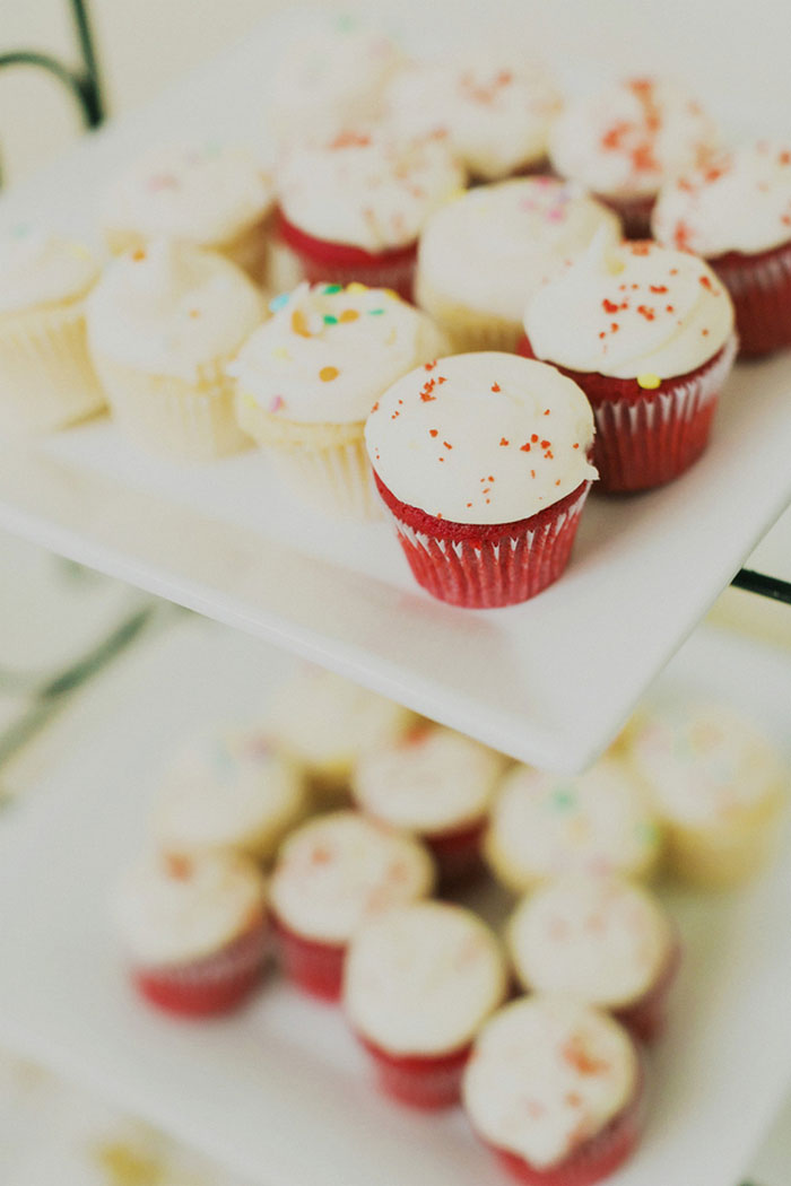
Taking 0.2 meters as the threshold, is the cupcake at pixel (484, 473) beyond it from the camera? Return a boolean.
true
